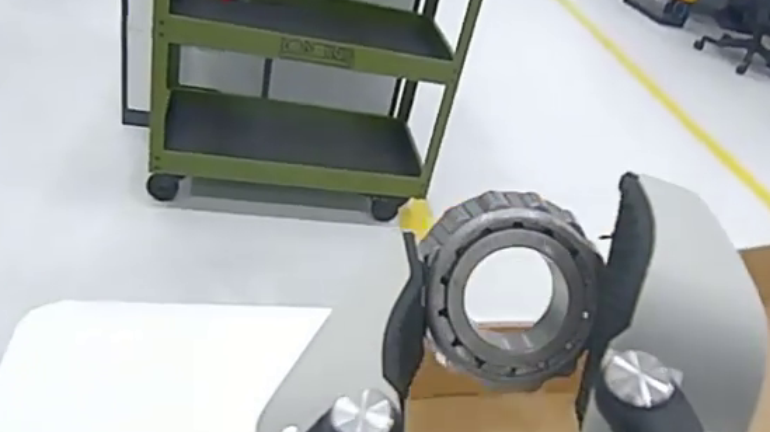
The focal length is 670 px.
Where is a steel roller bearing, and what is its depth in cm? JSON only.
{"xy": [491, 223], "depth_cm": 11.9}
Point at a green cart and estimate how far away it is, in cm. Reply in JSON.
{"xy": [204, 136], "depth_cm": 151.3}
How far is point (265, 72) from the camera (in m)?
1.671
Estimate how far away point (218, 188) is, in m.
1.591
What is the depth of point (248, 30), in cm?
131.4
